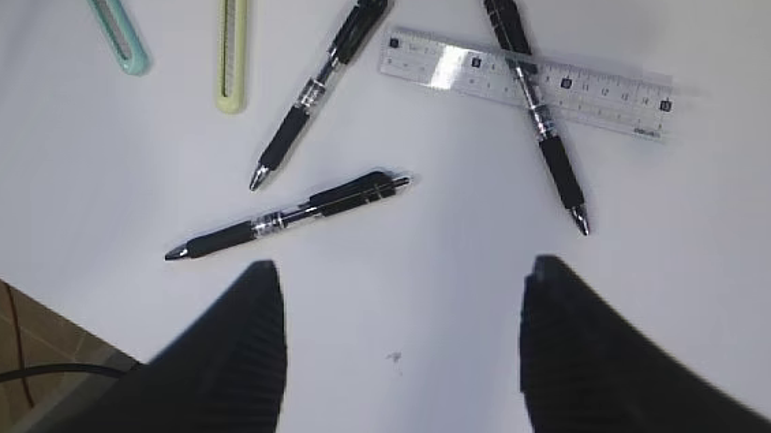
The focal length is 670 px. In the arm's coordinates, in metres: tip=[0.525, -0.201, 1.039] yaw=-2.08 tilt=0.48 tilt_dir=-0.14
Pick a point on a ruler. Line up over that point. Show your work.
Ruler: pixel (631, 104)
Where the gripper would land: (475, 191)
Gap right in the image ≈ 0.082 m
Gap up in the image ≈ 0.047 m
Image right, in the arm's axes = (cos(yaw), sin(yaw)) = (cos(-2.08), sin(-2.08)) = (-0.487, -0.873)
Image up, in the arm's axes = (-sin(yaw), cos(yaw)) = (0.873, -0.487)
Move = gap right * image right + gap up * image up = 0.082 * (-0.487, -0.873) + 0.047 * (0.873, -0.487) = (0.001, -0.094) m
Target = tip + move = (0.525, -0.201) + (0.001, -0.094) = (0.526, -0.295) m
Distance to move = sqrt(0.001^2 + (-0.094)^2) = 0.094 m
Lined up before the move (within 0.02 m)? 0.094 >= 0.02, so no
